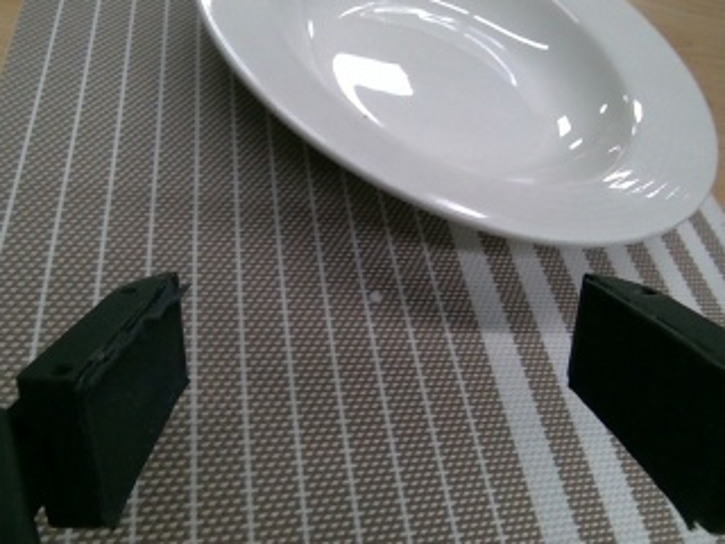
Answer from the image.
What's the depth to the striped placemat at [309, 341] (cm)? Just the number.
14.1
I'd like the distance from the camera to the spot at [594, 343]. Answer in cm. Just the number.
9.2
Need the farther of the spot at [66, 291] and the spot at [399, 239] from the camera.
spot at [399, 239]
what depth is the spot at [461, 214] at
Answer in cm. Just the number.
13.1
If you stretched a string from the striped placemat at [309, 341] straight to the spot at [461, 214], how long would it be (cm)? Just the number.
5.5
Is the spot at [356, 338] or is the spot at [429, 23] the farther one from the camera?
spot at [429, 23]
